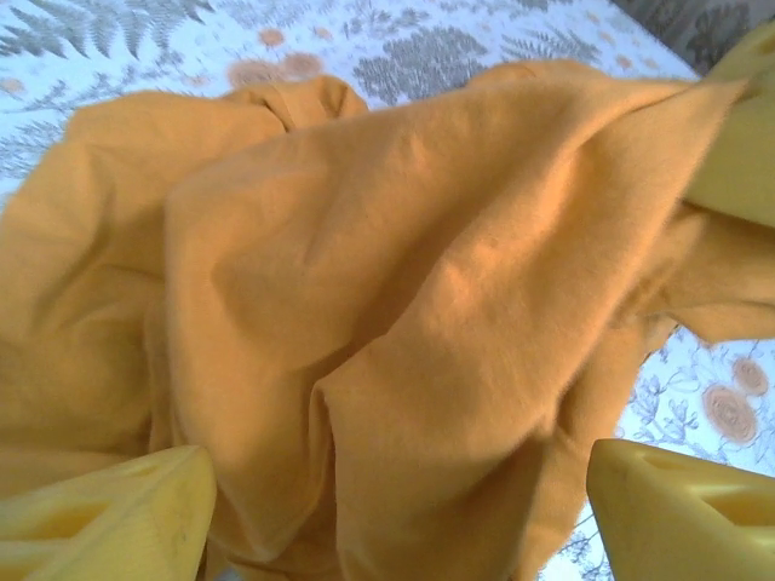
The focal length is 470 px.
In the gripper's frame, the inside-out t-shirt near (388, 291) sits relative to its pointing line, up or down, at 1.7 centimetres up.
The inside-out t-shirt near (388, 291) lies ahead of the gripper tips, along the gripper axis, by 4.4 centimetres.
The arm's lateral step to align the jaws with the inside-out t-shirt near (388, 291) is 0.3 centimetres left.
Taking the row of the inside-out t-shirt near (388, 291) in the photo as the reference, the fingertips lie below it.
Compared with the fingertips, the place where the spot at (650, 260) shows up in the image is higher.
